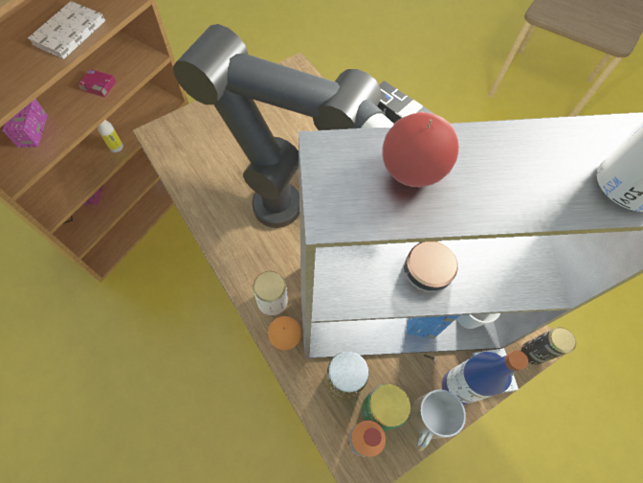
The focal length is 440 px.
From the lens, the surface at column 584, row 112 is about 2.30 m away.
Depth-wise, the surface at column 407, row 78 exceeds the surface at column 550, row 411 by 0.71 m.
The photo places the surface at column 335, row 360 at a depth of 0.89 m.
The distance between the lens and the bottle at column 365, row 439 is 0.78 m.
